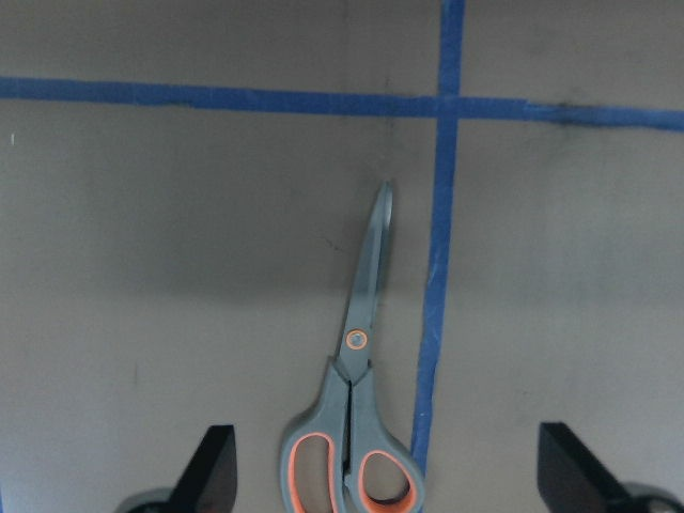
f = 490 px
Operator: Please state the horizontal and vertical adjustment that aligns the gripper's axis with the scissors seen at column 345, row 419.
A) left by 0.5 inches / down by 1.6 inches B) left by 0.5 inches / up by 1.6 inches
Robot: A) left by 0.5 inches / down by 1.6 inches
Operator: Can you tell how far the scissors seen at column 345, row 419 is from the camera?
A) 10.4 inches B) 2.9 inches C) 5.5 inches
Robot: A) 10.4 inches
